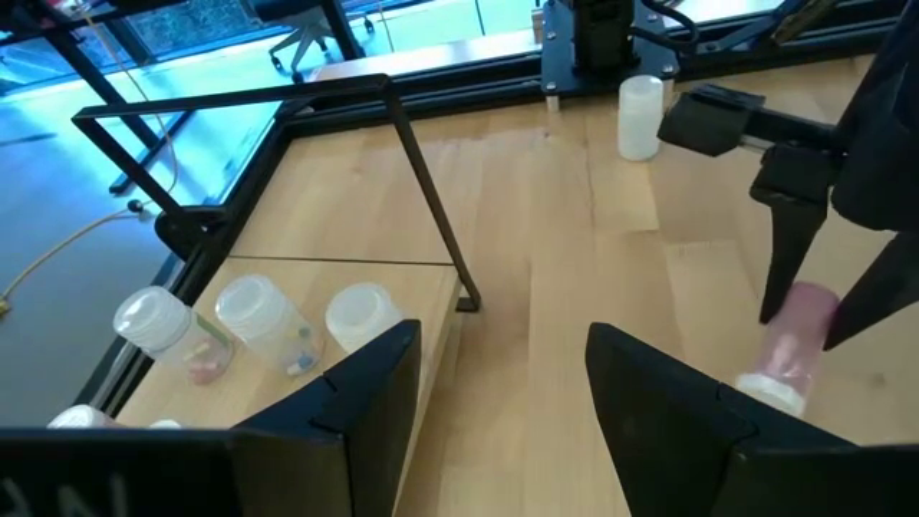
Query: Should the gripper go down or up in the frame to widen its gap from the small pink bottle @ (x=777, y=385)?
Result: up
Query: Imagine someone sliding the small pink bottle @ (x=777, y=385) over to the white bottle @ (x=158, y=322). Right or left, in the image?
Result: left
